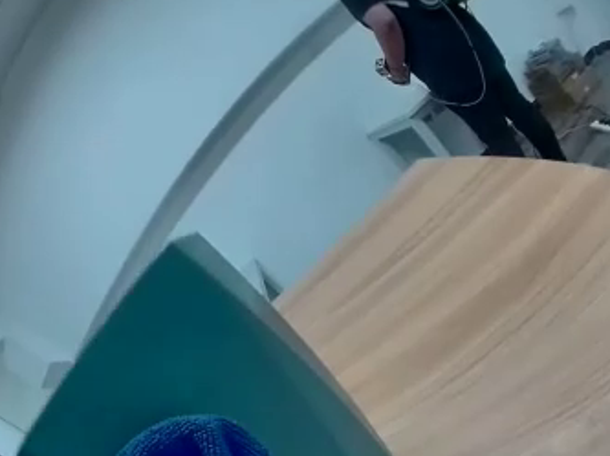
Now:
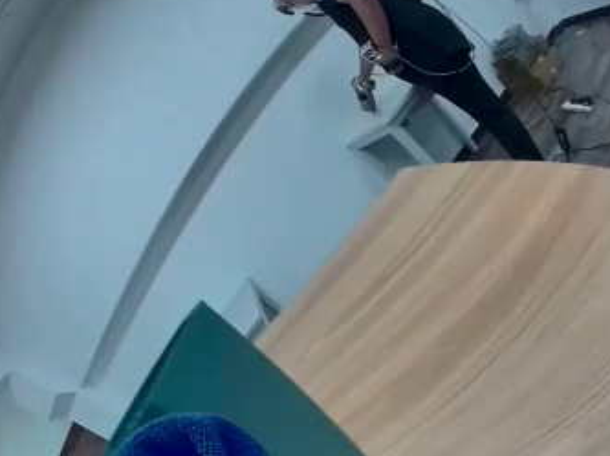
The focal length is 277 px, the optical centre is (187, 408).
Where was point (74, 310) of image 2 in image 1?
[74, 277]
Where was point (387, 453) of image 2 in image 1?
[384, 429]
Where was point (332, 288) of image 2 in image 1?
[339, 268]
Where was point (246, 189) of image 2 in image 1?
[260, 167]
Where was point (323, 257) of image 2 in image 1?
[332, 243]
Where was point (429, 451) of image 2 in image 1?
[429, 428]
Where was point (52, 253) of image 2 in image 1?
[55, 218]
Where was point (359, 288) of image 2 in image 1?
[367, 268]
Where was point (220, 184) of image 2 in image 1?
[234, 159]
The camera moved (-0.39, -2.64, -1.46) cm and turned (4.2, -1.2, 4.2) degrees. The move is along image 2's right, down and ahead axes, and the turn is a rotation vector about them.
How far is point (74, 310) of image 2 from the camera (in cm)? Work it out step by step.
Match in image 1: (74, 277)
Lens distortion: too large to triangulate
Estimated depth ≈ 224.4 cm
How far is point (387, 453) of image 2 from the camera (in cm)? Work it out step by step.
Match in image 1: (384, 429)
Lens distortion: too large to triangulate
Estimated depth ≈ 28.8 cm
